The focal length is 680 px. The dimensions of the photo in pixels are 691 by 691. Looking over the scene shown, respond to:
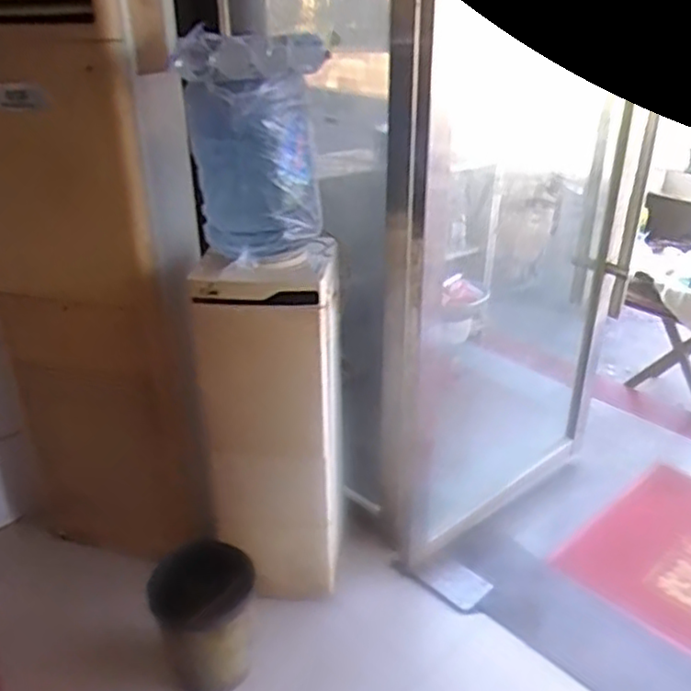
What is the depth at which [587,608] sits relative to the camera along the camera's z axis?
1.852 metres

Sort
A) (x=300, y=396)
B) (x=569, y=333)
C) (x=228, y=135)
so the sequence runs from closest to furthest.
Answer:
(x=228, y=135)
(x=300, y=396)
(x=569, y=333)

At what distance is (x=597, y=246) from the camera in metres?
2.103

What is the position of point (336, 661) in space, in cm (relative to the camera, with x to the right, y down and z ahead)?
(-2.1, 75.7, 163.2)

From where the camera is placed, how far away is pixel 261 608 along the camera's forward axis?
5.391ft

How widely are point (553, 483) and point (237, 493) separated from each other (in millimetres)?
1224

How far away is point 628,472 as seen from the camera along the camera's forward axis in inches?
103.31

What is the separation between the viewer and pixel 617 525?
2.262 m

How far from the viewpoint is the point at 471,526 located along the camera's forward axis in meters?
2.099

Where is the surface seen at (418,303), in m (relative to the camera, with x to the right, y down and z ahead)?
(0.176, -0.100, 1.634)

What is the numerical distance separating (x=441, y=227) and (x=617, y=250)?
810mm

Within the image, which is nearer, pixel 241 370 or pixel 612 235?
pixel 241 370

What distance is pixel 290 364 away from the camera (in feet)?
5.316

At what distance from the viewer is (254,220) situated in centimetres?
155.3

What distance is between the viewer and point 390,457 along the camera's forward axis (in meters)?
1.971

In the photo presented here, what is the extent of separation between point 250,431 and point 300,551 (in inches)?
13.69

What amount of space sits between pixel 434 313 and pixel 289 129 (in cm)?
54.2

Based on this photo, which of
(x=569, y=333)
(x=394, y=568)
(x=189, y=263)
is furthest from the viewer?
(x=569, y=333)

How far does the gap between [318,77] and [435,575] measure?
4.692 ft

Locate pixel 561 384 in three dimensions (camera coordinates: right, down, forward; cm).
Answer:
(78.6, 14.2, 246.9)

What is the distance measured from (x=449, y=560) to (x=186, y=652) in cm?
83.1

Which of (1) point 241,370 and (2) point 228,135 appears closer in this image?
(2) point 228,135

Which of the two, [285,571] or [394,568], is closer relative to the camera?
[285,571]
